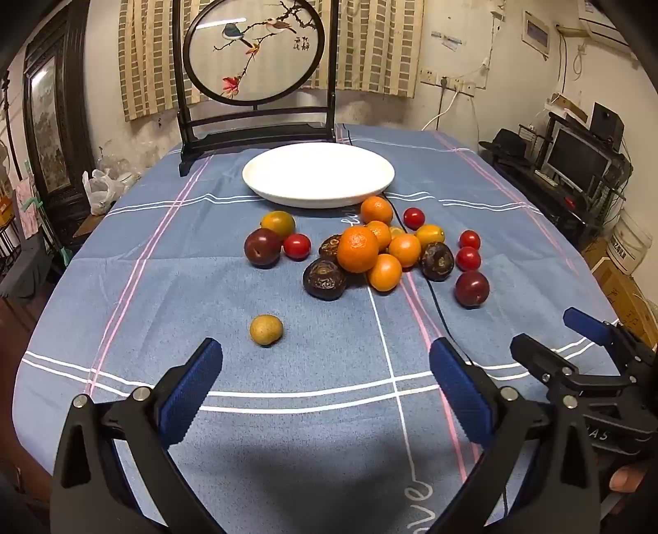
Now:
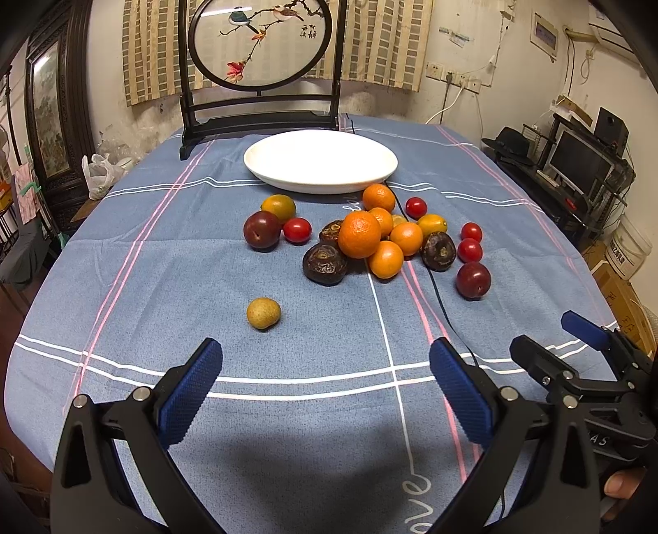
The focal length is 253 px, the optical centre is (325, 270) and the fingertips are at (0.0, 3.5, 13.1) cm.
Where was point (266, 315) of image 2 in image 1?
[269, 332]
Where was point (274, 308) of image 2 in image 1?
[277, 325]
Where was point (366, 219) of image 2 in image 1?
[363, 234]
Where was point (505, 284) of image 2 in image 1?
[504, 290]
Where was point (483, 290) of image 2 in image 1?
[482, 298]
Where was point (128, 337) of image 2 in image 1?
[135, 354]
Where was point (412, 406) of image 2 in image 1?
[412, 415]
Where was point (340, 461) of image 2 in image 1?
[343, 469]
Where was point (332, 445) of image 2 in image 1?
[335, 455]
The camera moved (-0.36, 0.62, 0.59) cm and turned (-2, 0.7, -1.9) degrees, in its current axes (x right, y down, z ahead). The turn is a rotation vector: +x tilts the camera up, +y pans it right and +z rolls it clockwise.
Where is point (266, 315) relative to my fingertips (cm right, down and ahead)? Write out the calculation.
Match in image 1: (269, 332)
Lens distortion: small
With the camera's turn undone = (269, 332) rotated by (2, -0.7, 1.9) degrees = (264, 321)
Disparity in y = 321 − 315 = 6 px, too small to triangulate
Estimated depth ≈ 19.6 cm
Right of the camera ≈ -4.7 cm
Down from the camera ≈ 3.6 cm
From the fingertips = (right, down, depth) − fingertips = (-4.7, 3.6, 19.6) − (0.0, 3.5, 13.1) = (-4.7, 0.1, 6.5) cm
Would closing now pinch that exact spot? no
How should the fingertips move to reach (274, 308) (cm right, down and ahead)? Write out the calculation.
Match in image 1: (277, 325)
Lens distortion: small
With the camera's turn undone = (277, 325) rotated by (2, -0.7, 1.9) degrees = (272, 314)
Disparity in y = 314 − 308 = 6 px, too small to triangulate
Estimated depth ≈ 20.1 cm
Right of the camera = (x − centre x) × depth / focal length = (274 − 325) × 20.1 / 253 = -4.1 cm
Down from the camera = (y − centre y) × depth / focal length = (308 − 270) × 20.1 / 253 = 3.0 cm
From the fingertips = (right, down, depth) − fingertips = (-4.1, 3.0, 20.1) − (0.0, 3.5, 13.1) = (-4.1, -0.5, 7.0) cm
Would closing now pinch that exact spot? no
